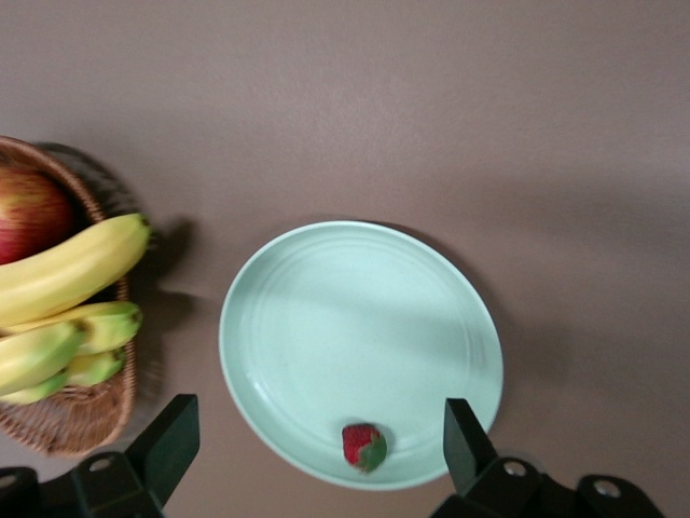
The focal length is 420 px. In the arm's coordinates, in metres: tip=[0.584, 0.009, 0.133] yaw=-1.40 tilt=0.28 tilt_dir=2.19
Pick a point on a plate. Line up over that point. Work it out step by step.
Plate: pixel (356, 324)
Spot straight below the gripper: (382, 312)
Error right in the picture ~ -0.019 m
Error up in the picture ~ -0.011 m
Picture right, in the arm's axes = (cos(yaw), sin(yaw)) = (cos(-1.40), sin(-1.40)) = (0.170, -0.985)
Picture up, in the arm's axes = (-sin(yaw), cos(yaw)) = (0.985, 0.170)
Move = error right * picture right + error up * picture up = -0.019 * (0.170, -0.985) + (-0.011) * (0.985, 0.170) = (-0.014, 0.017) m
New position = tip + move = (0.584, 0.009) + (-0.014, 0.017) = (0.570, 0.026) m
Distance to move = sqrt((-0.014)**2 + 0.017**2) = 0.022 m
Lined up already (within 0.02 m)? 0.022 >= 0.02, so no
